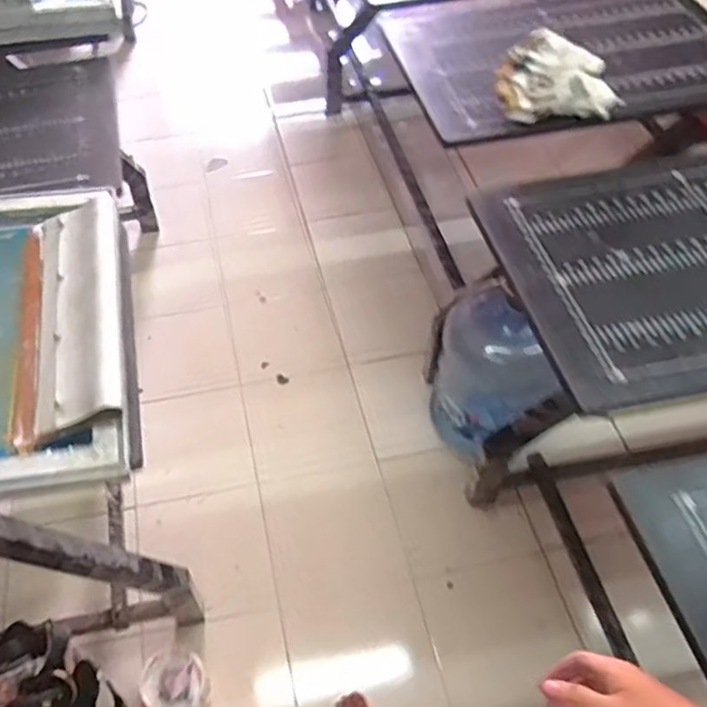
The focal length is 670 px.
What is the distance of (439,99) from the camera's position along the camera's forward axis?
1.13 m

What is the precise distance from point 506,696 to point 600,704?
90.7 cm

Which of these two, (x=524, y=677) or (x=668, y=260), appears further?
(x=524, y=677)

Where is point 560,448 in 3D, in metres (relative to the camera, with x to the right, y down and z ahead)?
(0.498, 0.236, 1.697)

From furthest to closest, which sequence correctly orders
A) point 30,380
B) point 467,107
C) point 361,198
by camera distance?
point 361,198
point 467,107
point 30,380

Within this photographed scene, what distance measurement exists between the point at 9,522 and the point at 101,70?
0.77 meters

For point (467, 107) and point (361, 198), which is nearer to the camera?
point (467, 107)

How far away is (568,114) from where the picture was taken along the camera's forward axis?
1.09 meters

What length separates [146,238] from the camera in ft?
6.56

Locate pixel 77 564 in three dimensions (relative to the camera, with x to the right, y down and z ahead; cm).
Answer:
(-44.5, 33.9, 102.0)

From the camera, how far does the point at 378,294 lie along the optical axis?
6.364 ft

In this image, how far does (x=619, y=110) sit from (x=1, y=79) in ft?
3.38

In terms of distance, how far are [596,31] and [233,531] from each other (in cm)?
123.9

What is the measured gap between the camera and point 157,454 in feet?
5.35

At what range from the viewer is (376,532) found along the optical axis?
1.49m

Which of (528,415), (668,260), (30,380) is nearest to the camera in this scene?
(30,380)

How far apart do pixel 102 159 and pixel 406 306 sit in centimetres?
109.4

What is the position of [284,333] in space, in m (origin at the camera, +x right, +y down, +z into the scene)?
(-0.197, -0.053, 1.824)

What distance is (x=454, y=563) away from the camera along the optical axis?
1460 mm

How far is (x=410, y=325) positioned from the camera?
191.9 cm

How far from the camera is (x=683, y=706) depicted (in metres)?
0.48

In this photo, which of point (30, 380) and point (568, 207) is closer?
point (30, 380)

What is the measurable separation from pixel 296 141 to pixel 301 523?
4.848 ft
